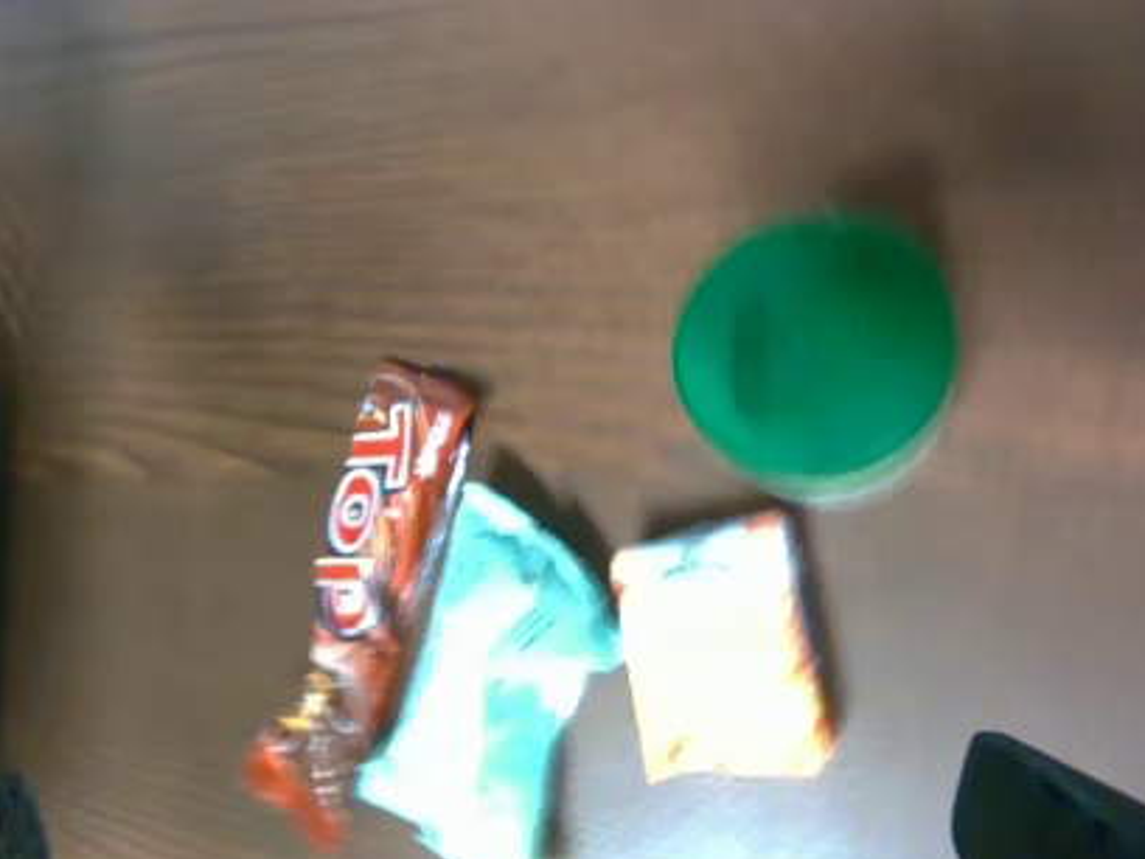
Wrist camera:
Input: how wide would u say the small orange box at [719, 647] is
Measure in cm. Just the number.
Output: 6.7
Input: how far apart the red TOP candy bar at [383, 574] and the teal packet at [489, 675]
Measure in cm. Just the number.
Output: 7.0
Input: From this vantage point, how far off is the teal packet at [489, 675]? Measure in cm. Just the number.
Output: 28.9
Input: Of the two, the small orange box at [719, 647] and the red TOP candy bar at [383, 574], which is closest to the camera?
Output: small orange box
